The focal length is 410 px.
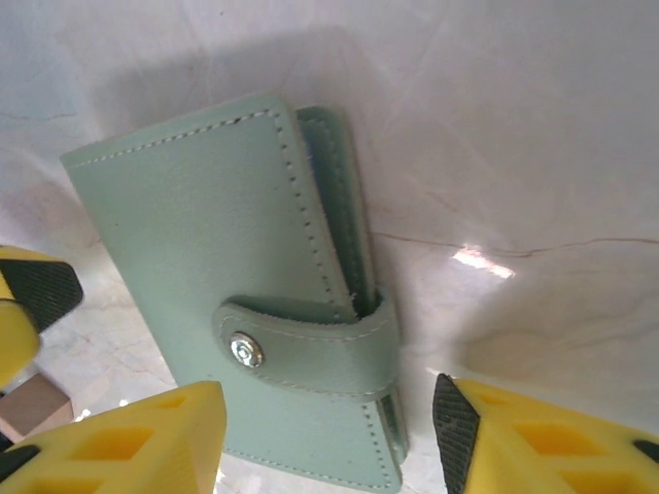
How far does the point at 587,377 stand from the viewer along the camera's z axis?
0.082 meters

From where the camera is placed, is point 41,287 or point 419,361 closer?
point 419,361

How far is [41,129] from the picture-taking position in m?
0.130

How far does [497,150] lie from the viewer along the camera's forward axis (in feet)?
0.228

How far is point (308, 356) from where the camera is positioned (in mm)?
86

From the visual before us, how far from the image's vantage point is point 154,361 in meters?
0.172

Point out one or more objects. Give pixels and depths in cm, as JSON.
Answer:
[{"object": "card holder", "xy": [196, 246], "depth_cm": 9.1}]

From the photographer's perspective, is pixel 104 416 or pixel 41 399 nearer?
pixel 104 416

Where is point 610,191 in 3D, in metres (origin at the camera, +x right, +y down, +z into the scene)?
(0.046, -0.009, 0.064)

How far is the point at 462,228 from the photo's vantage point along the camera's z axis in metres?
0.079

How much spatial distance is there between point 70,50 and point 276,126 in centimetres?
7.8

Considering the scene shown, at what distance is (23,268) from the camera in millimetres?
130

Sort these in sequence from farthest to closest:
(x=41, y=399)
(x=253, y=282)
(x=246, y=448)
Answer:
(x=41, y=399), (x=246, y=448), (x=253, y=282)

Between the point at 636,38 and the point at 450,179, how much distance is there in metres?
0.032

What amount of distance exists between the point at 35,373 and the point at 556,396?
30.7 centimetres

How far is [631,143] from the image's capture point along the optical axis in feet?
0.197

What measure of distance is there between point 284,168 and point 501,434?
0.188 ft

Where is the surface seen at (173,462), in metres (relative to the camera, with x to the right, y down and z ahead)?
(-0.024, 0.034, 0.064)
